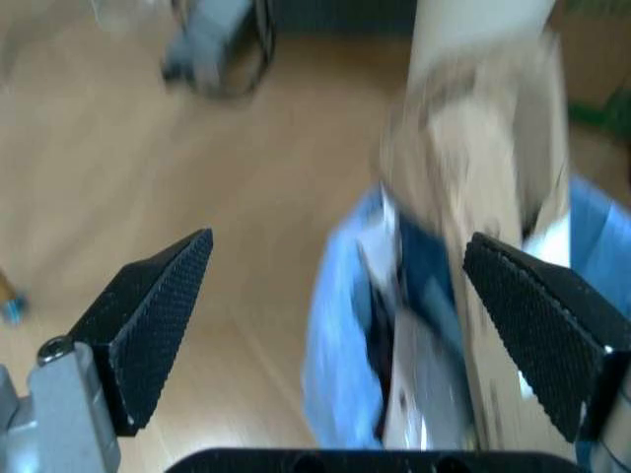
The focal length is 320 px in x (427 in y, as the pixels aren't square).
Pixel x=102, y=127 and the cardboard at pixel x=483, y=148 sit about 78.3 cm from each other.
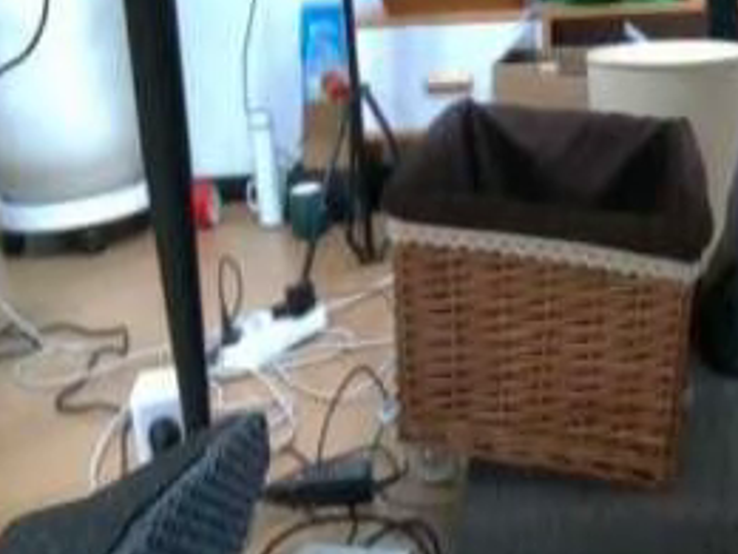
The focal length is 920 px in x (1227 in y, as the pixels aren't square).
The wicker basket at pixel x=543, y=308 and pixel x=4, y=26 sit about 181.5 cm from each other.
